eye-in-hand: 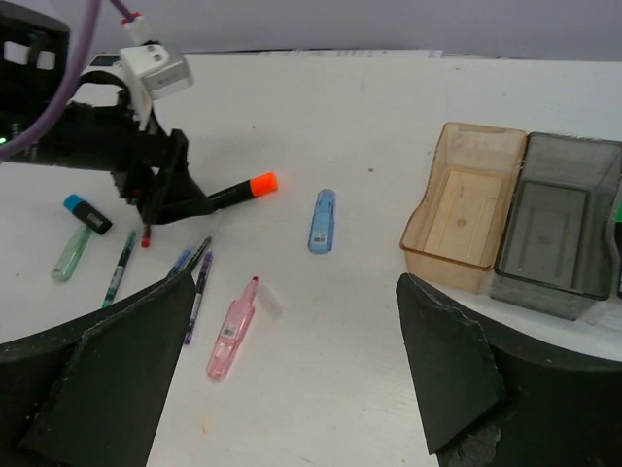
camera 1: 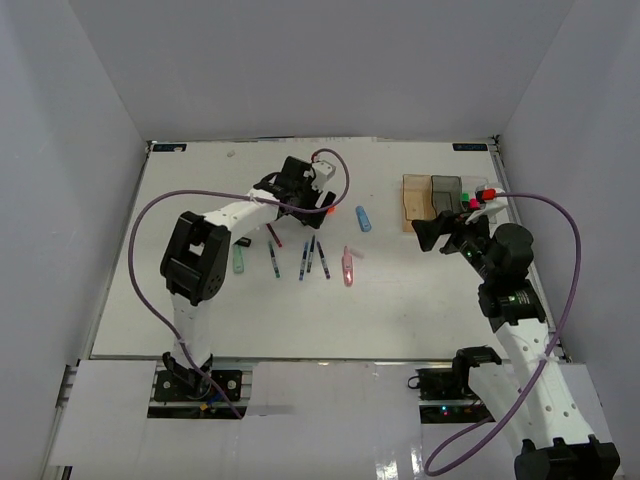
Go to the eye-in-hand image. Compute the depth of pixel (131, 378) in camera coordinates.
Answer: roughly 10 cm
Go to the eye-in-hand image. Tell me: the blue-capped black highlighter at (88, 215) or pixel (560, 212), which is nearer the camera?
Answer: pixel (560, 212)
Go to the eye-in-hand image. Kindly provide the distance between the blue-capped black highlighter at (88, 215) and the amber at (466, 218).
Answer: roughly 52 cm
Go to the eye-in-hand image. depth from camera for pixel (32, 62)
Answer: roughly 28 cm
